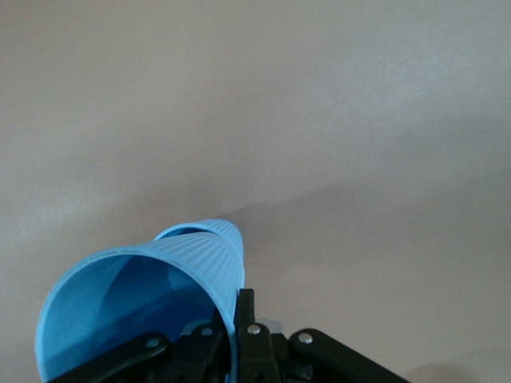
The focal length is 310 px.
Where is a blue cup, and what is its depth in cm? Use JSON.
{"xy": [165, 283], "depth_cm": 21.3}
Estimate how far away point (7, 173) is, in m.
0.359
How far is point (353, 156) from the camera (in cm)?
32.5
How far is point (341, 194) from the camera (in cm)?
33.0
